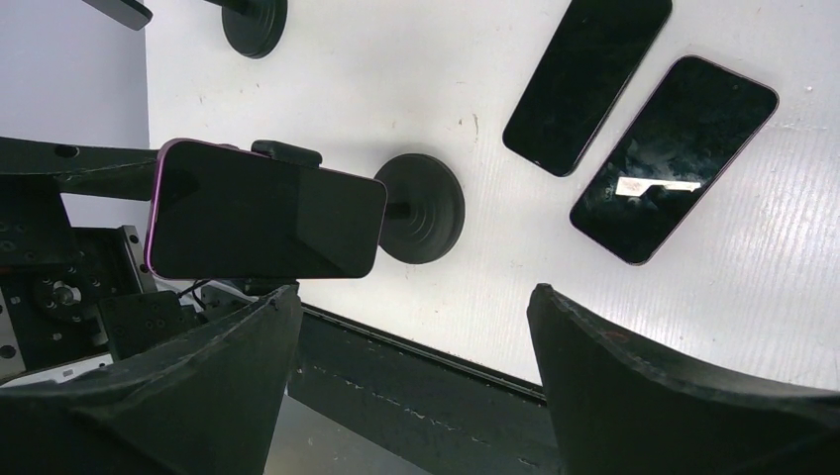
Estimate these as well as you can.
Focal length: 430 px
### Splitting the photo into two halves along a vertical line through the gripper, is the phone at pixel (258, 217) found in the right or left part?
left

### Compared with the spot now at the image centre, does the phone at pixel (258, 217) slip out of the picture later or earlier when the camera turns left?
later

